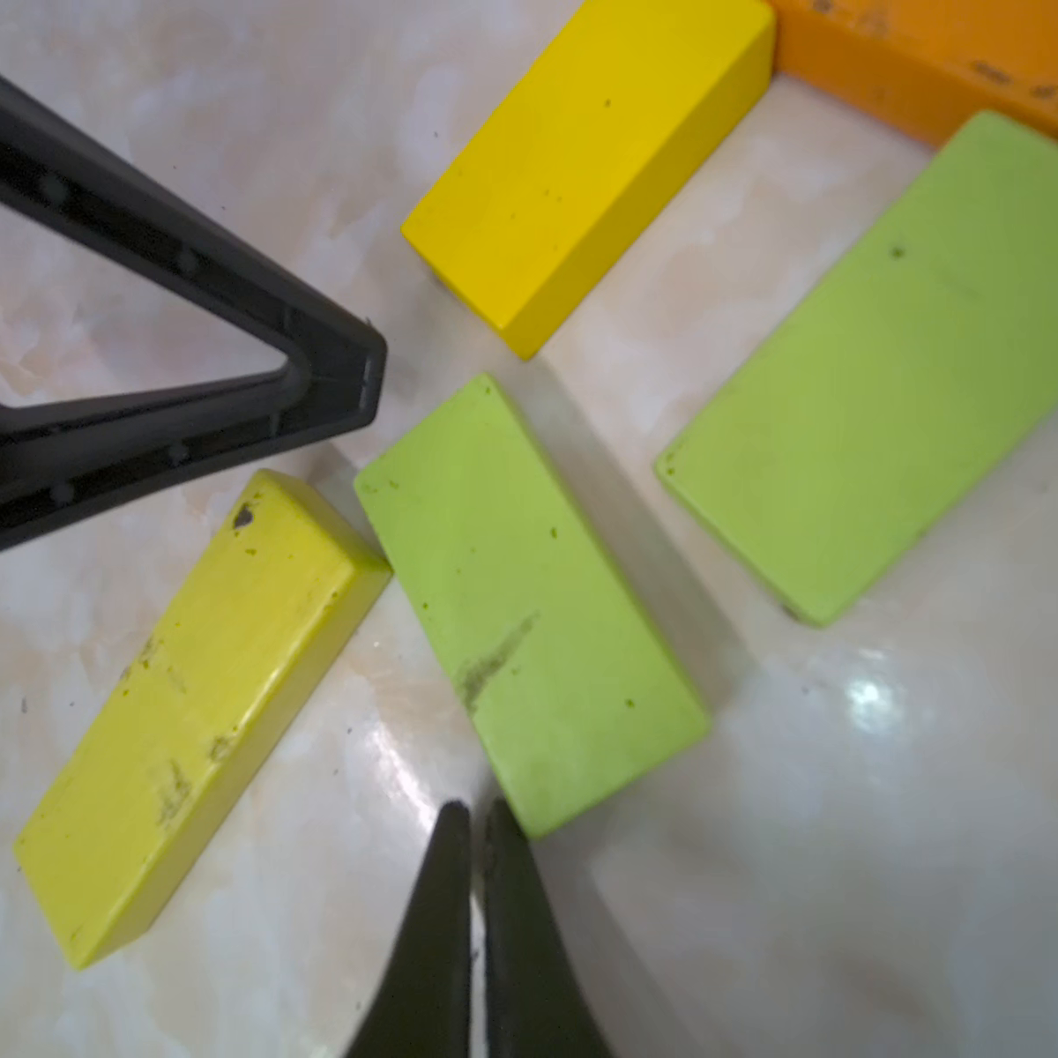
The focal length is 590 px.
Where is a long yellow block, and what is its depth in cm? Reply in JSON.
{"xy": [286, 582], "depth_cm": 10.5}
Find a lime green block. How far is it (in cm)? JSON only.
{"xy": [1026, 255], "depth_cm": 7.3}
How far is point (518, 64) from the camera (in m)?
0.12
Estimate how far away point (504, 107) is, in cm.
10.4
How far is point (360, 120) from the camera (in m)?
0.14
